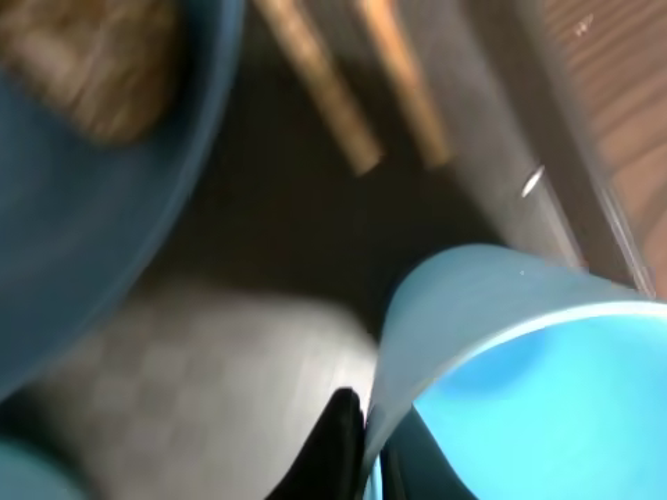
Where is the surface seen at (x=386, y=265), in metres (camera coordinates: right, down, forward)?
(0.017, 0.005, 0.144)

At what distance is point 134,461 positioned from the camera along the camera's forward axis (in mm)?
147

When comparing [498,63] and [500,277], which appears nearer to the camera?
[500,277]

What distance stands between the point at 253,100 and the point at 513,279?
0.09 m

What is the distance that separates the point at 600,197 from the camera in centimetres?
15.0

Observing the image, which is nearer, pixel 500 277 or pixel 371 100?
pixel 500 277

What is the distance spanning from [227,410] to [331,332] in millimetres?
41

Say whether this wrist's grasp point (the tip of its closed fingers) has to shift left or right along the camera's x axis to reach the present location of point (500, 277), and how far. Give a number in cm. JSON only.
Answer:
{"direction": "right", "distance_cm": 3.0}

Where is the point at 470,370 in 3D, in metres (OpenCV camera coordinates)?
(0.045, 0.040, 0.145)

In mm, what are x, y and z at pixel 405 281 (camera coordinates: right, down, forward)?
(23, 10, 144)

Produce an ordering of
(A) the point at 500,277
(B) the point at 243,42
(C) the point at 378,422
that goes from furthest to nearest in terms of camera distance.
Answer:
(B) the point at 243,42
(A) the point at 500,277
(C) the point at 378,422

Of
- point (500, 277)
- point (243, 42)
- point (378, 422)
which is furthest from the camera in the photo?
point (243, 42)

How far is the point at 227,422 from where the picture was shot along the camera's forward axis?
5.81 inches

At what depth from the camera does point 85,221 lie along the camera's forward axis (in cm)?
12.8

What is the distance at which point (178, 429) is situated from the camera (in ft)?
0.48

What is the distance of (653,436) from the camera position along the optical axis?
91 mm

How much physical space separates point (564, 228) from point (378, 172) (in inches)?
2.64

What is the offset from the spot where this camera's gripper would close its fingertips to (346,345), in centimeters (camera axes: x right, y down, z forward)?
(-0.2, -0.3, 5.2)

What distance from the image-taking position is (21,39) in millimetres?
103

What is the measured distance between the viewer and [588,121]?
0.479 ft

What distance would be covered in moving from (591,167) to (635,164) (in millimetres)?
18

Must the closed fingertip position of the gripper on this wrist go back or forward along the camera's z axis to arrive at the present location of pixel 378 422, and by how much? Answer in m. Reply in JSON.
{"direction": "back", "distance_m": 0.022}

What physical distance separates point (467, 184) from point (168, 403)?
11.7cm

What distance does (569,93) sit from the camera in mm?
144

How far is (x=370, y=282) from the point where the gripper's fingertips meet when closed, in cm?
5.5

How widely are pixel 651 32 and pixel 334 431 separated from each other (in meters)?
0.17

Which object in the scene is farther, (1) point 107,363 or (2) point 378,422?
(1) point 107,363
